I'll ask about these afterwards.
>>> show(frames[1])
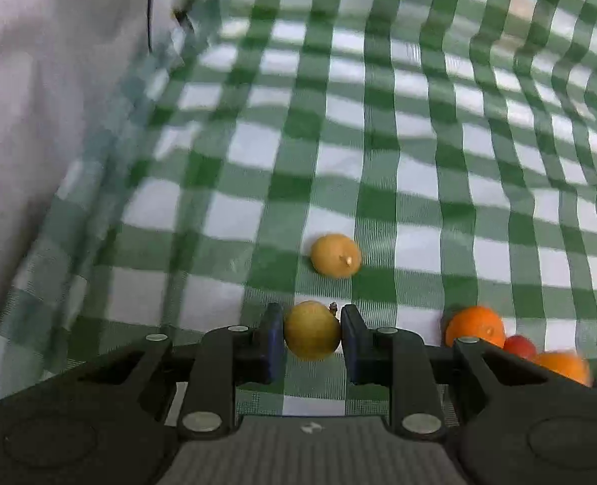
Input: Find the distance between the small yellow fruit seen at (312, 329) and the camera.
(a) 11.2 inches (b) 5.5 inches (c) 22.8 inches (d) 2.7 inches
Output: (b)
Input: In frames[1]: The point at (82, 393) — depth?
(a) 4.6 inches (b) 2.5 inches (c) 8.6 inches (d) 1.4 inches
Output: (b)
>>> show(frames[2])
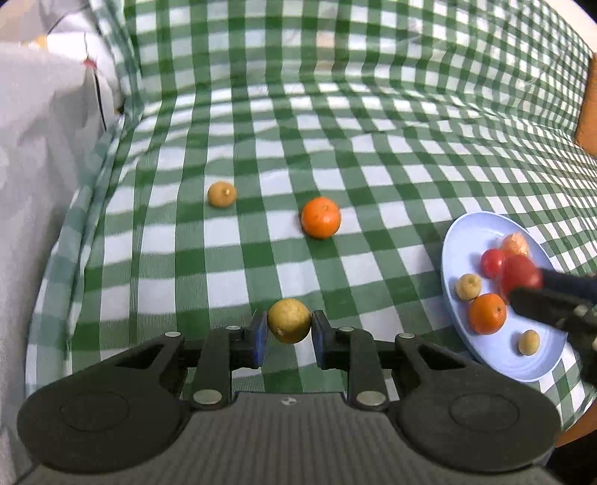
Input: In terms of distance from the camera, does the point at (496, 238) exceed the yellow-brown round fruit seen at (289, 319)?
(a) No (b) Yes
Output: (b)
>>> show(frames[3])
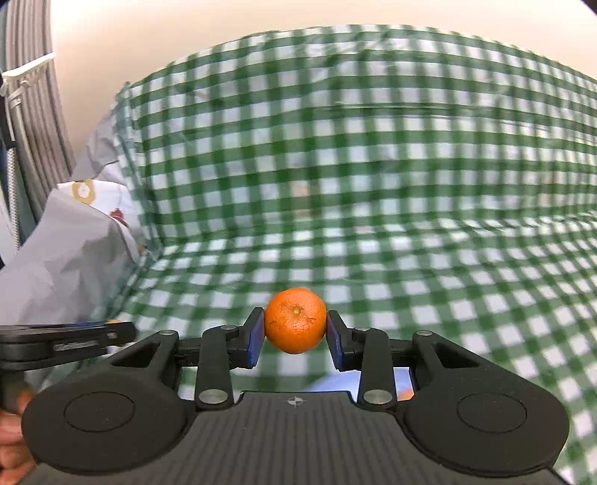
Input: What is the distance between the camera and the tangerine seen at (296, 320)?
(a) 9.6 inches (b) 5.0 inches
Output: (b)
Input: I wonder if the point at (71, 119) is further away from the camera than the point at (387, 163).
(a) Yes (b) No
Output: (a)
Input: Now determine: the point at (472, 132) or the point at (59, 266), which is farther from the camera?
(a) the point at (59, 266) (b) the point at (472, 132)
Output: (b)
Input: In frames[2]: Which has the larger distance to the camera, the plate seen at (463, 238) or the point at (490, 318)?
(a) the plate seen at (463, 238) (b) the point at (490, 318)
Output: (a)
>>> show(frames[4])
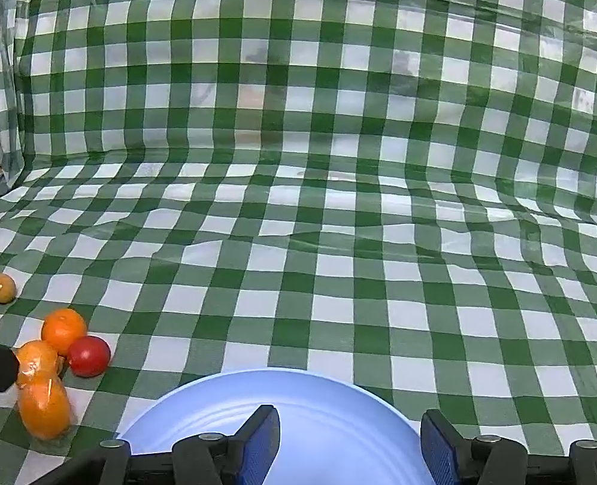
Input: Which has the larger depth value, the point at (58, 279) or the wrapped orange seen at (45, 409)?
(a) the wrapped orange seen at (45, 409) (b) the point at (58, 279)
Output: (b)
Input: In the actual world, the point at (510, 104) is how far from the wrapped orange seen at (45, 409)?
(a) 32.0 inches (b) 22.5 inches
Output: (b)
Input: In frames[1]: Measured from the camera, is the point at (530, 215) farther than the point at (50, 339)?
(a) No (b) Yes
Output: (b)
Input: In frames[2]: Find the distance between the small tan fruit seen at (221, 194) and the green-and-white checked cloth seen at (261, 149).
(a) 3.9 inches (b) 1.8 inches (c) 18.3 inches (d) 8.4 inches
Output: (a)
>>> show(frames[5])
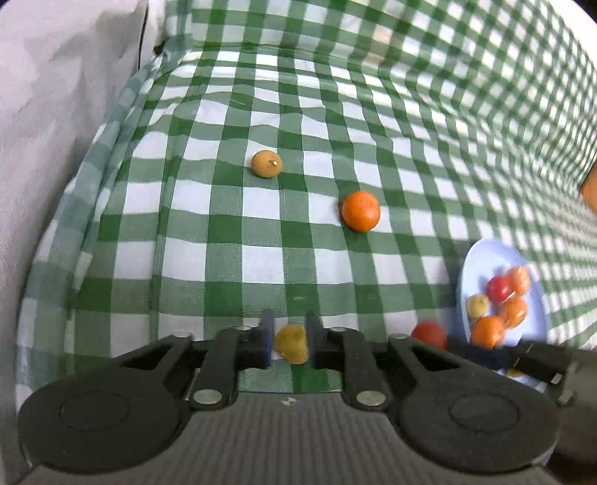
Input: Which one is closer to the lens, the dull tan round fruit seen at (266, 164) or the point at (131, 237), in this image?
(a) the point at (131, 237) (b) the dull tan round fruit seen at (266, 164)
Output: (a)
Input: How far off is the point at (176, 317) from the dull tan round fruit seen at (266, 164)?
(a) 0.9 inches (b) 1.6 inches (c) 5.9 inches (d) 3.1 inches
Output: (c)
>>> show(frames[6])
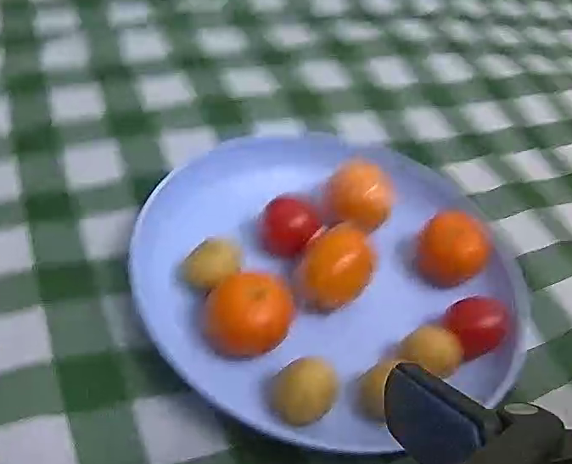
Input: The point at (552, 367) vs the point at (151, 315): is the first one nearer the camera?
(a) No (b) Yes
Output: (a)
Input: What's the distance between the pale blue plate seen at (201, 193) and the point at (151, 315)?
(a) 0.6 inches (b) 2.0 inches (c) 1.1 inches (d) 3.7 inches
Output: (d)
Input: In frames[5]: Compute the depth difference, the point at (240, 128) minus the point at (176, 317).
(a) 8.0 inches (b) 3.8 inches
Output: (b)
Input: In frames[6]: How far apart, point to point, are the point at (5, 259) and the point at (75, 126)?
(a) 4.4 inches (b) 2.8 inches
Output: (a)
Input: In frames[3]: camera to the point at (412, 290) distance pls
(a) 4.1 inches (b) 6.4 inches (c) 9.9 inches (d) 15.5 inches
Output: (d)
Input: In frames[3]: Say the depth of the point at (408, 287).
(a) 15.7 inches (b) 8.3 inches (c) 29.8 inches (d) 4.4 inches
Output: (a)
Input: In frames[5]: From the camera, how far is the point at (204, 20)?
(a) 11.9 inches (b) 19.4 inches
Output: (a)
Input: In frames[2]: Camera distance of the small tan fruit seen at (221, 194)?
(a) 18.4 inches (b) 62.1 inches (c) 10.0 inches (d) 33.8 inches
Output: (c)
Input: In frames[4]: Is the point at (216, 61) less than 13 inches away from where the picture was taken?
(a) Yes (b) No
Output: (b)
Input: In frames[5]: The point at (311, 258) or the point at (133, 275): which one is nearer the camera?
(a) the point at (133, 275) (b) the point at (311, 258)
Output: (a)
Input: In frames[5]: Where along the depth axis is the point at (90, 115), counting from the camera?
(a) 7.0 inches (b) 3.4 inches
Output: (a)
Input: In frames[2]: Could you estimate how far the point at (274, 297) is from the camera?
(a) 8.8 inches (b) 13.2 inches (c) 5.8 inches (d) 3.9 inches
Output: (a)
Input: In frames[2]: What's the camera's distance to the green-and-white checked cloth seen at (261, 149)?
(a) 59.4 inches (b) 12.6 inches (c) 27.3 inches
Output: (b)
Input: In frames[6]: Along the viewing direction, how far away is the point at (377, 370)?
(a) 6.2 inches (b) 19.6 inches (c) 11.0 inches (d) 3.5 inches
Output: (c)
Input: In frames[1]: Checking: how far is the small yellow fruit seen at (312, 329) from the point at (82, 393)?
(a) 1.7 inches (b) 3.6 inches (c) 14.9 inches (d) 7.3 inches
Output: (b)
